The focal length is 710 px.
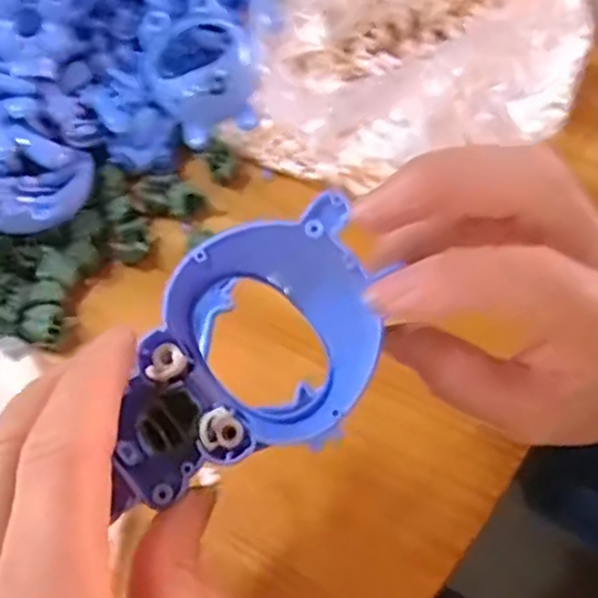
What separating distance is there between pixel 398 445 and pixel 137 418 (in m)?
0.136

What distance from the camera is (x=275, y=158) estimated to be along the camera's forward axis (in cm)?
37.9

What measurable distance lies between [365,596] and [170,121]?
9.93 inches

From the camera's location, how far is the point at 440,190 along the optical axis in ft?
0.580

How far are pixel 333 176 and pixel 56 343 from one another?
0.525 ft

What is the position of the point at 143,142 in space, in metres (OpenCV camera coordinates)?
(-0.083, -0.084, 0.374)

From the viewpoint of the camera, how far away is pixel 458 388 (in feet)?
0.709

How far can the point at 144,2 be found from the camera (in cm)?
38.8

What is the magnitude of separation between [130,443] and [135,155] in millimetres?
216

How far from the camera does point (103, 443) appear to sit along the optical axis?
0.509 feet

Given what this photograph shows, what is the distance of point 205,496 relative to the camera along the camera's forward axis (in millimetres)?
194

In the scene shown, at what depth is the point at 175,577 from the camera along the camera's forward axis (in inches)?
6.74

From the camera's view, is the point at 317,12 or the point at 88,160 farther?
the point at 317,12

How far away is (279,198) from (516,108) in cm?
12.8

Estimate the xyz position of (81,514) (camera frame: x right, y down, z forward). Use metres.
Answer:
(-0.043, 0.043, 0.143)

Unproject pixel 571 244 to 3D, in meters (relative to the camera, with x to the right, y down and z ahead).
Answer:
(0.070, -0.014, 0.182)

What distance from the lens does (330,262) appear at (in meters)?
0.202

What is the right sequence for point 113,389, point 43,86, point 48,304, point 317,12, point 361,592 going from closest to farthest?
1. point 113,389
2. point 361,592
3. point 48,304
4. point 43,86
5. point 317,12

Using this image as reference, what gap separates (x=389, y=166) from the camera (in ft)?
1.174

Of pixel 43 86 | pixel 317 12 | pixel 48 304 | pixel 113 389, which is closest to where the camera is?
pixel 113 389

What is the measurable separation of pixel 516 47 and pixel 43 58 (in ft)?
0.835

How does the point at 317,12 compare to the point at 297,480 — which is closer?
the point at 297,480
